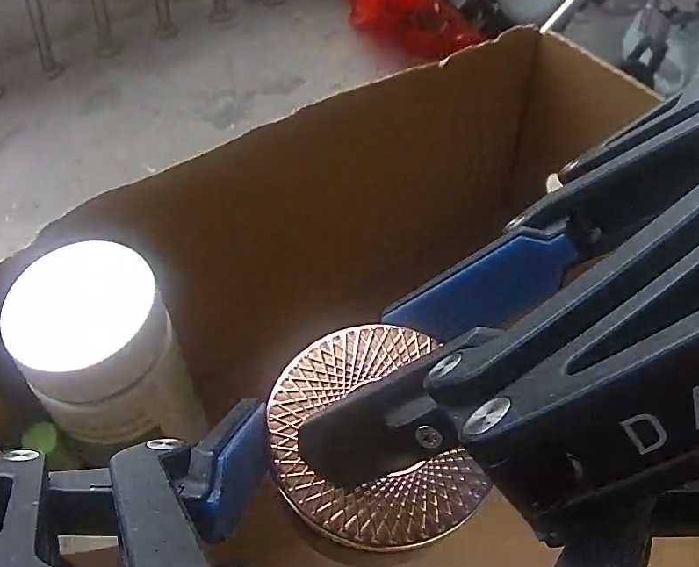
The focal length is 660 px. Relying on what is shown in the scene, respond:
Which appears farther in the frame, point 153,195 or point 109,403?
point 153,195

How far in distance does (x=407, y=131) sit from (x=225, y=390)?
0.13m

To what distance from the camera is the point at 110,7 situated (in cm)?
127.7

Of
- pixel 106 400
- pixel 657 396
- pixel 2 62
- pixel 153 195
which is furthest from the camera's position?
pixel 2 62

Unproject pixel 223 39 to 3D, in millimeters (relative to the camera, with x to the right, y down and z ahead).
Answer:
(-277, -522, 1339)

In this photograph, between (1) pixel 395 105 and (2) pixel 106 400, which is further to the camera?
(1) pixel 395 105

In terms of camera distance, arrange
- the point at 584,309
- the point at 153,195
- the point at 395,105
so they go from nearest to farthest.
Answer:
the point at 584,309, the point at 153,195, the point at 395,105

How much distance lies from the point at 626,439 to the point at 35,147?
48.32 inches

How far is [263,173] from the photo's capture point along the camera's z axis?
0.23 m

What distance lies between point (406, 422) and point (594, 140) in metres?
0.21

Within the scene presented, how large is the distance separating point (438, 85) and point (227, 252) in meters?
0.11

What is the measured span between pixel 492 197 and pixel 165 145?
897 millimetres

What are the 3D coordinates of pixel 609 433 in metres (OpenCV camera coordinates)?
(0.031, 0.018, 0.073)

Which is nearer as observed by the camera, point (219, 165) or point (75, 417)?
point (75, 417)

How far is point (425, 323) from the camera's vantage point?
0.16 m

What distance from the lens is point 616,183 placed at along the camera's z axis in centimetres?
14.5

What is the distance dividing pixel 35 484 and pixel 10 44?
1.40 m

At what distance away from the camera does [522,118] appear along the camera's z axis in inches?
11.94

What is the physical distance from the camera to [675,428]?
0.07 metres

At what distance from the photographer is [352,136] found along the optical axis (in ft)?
0.81

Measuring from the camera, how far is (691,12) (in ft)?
3.44

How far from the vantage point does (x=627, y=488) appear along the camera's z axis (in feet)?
0.25

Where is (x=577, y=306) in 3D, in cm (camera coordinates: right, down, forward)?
(3.3, 0.3, 9.1)
